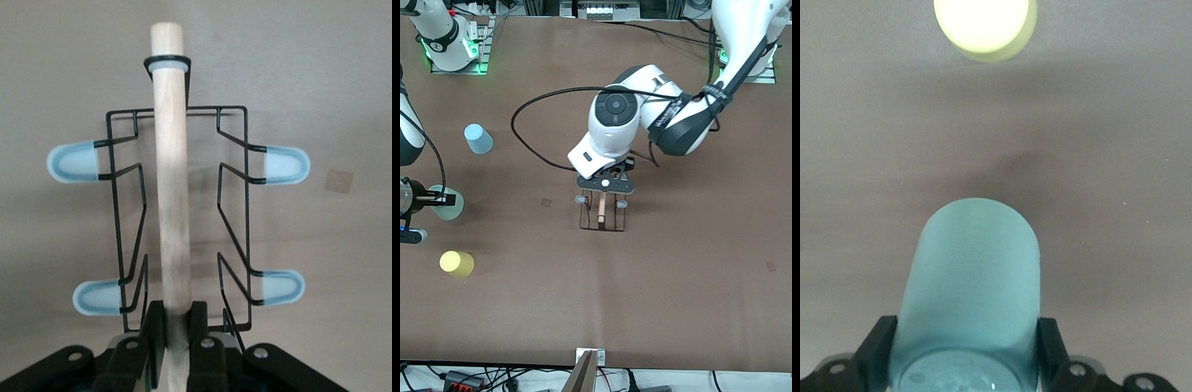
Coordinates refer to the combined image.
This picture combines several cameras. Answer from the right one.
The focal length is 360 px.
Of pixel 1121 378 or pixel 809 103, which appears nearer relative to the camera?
pixel 809 103

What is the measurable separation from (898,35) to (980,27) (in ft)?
0.360

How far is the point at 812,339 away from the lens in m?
0.434

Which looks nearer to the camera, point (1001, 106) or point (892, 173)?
point (1001, 106)

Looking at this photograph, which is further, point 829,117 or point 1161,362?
point 1161,362

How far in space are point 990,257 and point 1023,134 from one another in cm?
18.8

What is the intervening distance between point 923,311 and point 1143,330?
35.8cm

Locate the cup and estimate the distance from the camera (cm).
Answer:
(968, 295), 13.8 cm

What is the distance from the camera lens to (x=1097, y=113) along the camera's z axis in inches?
12.40

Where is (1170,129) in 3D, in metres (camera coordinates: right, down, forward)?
(0.155, -0.059, 0.318)

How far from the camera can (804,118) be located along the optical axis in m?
0.326

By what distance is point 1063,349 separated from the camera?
126 millimetres

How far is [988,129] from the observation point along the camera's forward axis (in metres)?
0.324

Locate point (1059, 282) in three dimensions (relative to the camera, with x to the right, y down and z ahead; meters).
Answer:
(0.069, 0.094, 0.387)

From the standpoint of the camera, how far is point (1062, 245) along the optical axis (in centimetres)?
36.8

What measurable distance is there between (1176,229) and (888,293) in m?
0.318

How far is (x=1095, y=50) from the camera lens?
295 millimetres

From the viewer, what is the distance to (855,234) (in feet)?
1.223
